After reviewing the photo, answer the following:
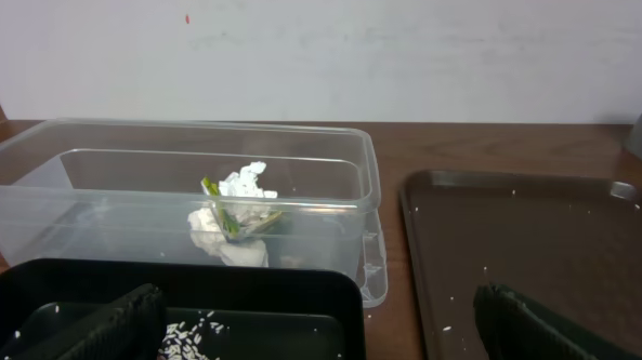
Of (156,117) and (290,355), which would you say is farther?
(156,117)

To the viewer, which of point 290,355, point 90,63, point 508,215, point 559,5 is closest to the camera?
point 290,355

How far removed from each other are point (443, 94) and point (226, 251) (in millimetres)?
466

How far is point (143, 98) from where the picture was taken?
0.617m

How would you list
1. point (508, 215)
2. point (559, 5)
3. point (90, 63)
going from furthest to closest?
1. point (90, 63)
2. point (559, 5)
3. point (508, 215)

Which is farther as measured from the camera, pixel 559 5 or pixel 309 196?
pixel 559 5

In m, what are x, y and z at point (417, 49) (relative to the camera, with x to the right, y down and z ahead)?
(0.151, -0.206, 0.550)

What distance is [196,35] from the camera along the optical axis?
55.4 cm

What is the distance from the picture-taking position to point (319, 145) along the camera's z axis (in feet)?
1.189

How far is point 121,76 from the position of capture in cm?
59.8

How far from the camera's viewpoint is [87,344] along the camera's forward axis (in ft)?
0.215

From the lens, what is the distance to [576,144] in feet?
1.800

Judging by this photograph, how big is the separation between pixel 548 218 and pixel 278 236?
31.2 centimetres

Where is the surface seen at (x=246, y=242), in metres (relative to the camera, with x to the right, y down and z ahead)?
(-0.056, 0.047, 0.266)

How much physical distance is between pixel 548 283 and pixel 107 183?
0.470m

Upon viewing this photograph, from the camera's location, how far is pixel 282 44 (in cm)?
55.4

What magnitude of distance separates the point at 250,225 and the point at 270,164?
136 millimetres

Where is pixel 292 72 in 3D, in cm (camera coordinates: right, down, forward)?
(-4.7, -17.7, 57.8)

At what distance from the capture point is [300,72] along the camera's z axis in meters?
0.577

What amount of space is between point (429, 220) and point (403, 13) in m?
0.325

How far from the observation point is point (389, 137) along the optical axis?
1.833ft

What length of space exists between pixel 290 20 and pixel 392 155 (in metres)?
0.258

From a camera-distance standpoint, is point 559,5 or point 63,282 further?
point 559,5
